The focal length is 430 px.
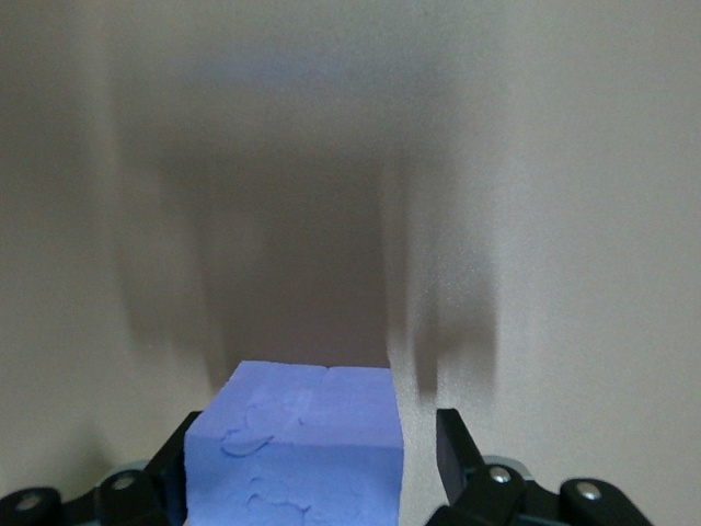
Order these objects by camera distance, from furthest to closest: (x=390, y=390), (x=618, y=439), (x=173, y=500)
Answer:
(x=618, y=439) → (x=390, y=390) → (x=173, y=500)

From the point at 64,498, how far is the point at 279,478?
0.136 metres

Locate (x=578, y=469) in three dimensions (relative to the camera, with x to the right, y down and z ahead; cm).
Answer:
(9.2, 8.3, 17.1)

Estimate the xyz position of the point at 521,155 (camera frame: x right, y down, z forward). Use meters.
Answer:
(0.062, -0.040, 0.156)

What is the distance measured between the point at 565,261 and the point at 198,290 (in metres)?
0.143

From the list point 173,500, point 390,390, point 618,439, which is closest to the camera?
point 173,500

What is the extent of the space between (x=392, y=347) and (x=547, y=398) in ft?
0.212

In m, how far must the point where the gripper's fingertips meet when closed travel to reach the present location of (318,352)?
0.026

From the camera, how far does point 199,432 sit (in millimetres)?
117

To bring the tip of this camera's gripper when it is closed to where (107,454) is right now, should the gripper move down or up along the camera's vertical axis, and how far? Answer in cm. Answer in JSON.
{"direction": "down", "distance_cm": 2.1}

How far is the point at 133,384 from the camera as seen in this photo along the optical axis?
0.175 meters

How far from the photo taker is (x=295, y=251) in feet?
0.539

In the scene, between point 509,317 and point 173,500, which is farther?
point 509,317

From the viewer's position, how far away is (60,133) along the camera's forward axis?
162 mm

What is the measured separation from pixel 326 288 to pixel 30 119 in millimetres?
132

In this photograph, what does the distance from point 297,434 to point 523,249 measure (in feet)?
0.344

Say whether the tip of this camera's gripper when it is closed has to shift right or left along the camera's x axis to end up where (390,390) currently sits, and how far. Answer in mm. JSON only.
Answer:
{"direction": "right", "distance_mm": 24}

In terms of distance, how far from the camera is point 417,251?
162 millimetres

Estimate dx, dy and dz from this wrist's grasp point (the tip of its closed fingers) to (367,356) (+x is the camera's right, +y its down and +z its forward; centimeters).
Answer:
(1.6, -2.3, 0.5)

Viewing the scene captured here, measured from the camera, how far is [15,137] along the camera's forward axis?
0.163 m

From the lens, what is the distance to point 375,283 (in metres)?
0.165

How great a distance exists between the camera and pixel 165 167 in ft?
0.531

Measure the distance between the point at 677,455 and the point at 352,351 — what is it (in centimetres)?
13.7

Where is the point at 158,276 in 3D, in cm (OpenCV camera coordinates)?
(-7.8, 0.5, 16.8)

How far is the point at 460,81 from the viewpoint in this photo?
15.3 centimetres
